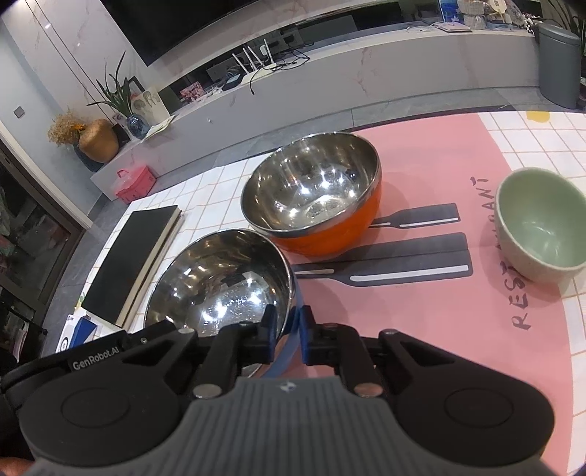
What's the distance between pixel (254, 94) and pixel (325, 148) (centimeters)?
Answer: Close to 116.2 centimeters.
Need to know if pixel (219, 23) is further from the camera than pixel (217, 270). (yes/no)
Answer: yes
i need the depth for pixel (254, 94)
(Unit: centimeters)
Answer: I'd estimate 119.1 centimeters.
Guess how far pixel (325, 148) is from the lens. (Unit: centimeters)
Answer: About 25.1 centimeters from the camera.
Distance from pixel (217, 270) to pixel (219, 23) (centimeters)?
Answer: About 151.5 centimeters apart.
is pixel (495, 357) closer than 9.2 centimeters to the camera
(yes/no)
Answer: no
